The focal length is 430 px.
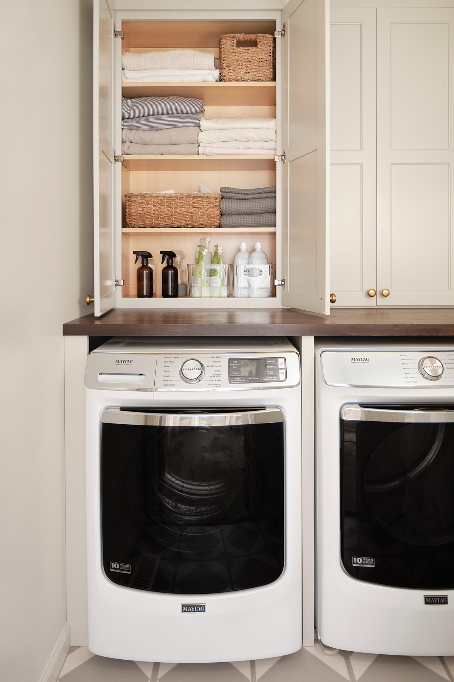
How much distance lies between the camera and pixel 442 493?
49.5 inches

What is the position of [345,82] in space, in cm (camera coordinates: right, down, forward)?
(51, -112, 187)

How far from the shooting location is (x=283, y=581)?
1265 millimetres

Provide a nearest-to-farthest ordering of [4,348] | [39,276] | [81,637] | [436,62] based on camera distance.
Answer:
[4,348] → [39,276] → [81,637] → [436,62]

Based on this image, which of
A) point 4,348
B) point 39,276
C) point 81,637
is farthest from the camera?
point 81,637

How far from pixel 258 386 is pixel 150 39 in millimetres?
1757

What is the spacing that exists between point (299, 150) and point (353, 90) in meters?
0.47

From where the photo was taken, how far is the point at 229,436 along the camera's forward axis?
121 cm

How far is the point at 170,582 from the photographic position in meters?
1.25

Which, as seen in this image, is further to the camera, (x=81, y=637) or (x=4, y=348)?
(x=81, y=637)

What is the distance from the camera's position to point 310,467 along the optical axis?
4.33ft

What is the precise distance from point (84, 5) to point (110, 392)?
1.46 metres

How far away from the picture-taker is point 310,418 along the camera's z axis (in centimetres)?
132

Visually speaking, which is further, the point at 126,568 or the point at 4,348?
the point at 126,568

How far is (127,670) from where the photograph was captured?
130cm

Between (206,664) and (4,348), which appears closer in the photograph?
(4,348)

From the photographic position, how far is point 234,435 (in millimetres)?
1216

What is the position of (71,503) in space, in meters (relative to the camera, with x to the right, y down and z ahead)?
(-0.48, 0.50, 1.33)

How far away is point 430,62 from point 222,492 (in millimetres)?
1965

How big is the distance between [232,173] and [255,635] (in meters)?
1.90

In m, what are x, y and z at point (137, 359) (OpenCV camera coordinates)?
(-0.26, 0.05, 1.25)

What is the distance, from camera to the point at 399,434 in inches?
48.5

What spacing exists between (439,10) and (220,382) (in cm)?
190
